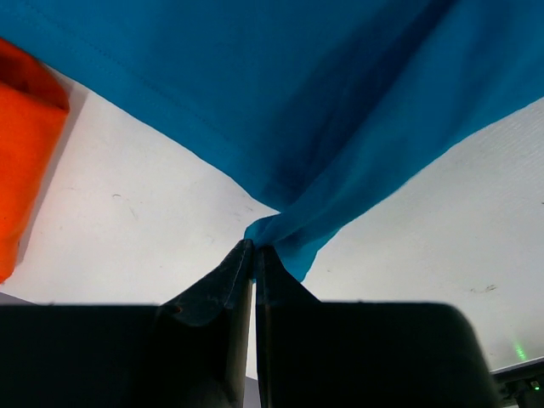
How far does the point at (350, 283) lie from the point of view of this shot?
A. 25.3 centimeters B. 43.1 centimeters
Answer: A.
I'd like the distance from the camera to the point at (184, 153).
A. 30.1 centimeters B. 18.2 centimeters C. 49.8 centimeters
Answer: B.
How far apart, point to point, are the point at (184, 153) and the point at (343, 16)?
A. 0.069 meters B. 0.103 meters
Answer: B.
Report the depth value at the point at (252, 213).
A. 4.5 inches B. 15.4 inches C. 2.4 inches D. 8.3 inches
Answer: D.
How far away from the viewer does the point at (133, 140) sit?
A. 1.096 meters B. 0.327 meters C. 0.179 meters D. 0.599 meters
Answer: C.
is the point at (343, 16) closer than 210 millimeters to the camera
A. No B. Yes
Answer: B.
